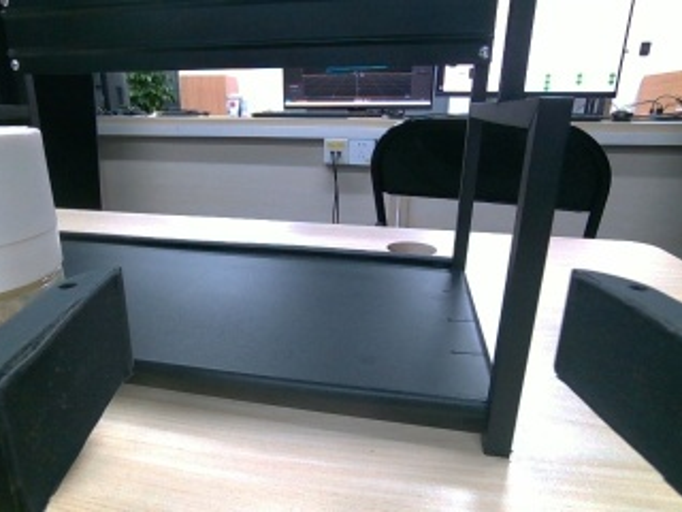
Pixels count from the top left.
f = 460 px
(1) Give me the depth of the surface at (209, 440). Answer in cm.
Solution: 18.4 cm
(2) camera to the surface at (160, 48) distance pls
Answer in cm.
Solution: 33.5 cm
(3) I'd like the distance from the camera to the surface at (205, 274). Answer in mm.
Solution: 336 mm
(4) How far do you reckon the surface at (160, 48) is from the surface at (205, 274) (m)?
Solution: 0.173 m
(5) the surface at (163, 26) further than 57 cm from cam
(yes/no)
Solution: no
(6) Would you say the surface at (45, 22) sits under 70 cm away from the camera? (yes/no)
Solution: yes
